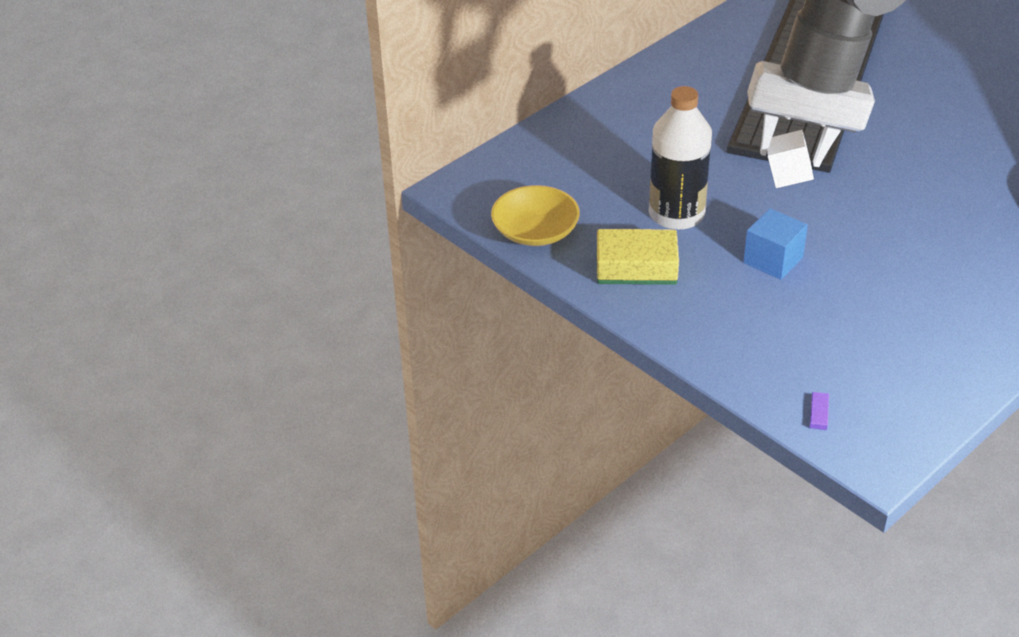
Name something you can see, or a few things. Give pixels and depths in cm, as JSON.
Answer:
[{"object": "block", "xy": [789, 158], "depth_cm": 146.2}, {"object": "bottle", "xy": [680, 162], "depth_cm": 172.6}]

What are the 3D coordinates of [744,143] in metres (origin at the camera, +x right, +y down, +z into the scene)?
(0.292, -0.217, 1.888)

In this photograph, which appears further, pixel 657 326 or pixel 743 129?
pixel 743 129

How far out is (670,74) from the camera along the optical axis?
2.028 metres

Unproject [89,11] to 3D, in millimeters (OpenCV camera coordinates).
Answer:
(-1070, -782, 3872)

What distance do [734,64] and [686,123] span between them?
37.0cm

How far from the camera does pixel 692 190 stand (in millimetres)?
1756

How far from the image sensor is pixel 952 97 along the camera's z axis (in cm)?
197.4

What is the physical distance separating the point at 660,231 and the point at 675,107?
0.141 meters

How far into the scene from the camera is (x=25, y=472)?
2.730 meters

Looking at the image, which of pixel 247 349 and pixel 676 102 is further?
pixel 247 349

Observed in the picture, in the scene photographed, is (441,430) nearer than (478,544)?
Yes

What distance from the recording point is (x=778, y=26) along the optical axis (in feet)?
6.834

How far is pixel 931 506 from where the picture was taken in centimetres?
262.7

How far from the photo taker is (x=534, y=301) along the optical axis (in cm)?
219.0

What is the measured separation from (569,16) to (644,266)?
39.9 cm

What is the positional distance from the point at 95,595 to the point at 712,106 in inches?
52.12

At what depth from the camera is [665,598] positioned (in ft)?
8.192
